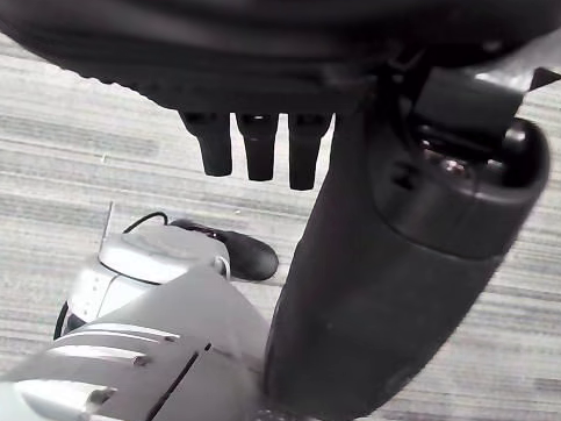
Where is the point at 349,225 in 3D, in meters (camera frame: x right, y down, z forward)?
(0.015, 0.003, 0.078)

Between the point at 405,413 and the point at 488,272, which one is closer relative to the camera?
the point at 488,272

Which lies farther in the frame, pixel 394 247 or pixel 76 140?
pixel 76 140

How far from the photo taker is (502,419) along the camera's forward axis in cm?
61.6

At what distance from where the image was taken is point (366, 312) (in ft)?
0.28

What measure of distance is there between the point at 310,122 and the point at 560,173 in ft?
2.65

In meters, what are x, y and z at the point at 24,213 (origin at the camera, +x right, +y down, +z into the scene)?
(-0.410, 0.004, 0.581)

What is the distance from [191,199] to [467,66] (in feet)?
1.93

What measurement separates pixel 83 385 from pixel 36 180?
0.59 m

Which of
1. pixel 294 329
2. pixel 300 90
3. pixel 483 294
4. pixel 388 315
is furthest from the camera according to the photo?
pixel 483 294

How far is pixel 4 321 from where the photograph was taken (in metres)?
0.56

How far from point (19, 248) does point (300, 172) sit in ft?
2.01

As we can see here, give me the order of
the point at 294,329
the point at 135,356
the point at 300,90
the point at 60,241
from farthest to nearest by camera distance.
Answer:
the point at 60,241 → the point at 135,356 → the point at 294,329 → the point at 300,90

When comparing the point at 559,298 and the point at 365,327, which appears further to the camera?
the point at 559,298

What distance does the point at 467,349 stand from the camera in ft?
2.04

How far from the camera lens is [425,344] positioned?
0.09m

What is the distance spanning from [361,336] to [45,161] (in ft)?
2.15

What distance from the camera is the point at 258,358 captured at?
0.556 feet

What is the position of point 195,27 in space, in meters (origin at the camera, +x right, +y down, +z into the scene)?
(-0.012, -0.026, 0.050)

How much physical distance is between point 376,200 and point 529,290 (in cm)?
74.7

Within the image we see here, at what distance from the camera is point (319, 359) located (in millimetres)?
104

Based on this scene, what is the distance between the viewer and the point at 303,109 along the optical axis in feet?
0.23

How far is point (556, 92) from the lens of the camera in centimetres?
69.8
